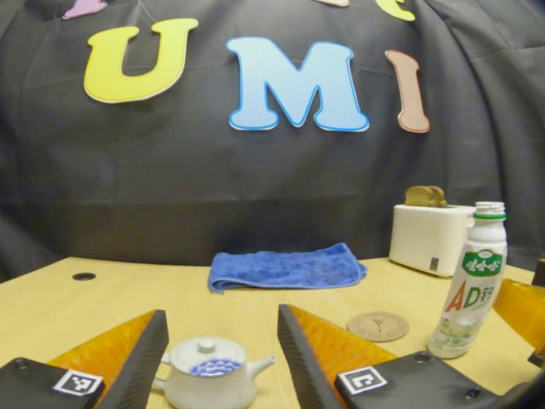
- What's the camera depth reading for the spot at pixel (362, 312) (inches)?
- 15.1 inches
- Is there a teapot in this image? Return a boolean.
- true
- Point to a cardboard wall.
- I don't see the cardboard wall anywhere in the frame.
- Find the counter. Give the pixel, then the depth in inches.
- (33, 307), 10.6 inches
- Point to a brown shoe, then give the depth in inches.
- I can't find the brown shoe in this picture.
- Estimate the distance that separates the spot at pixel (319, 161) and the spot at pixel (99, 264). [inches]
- 25.8 inches
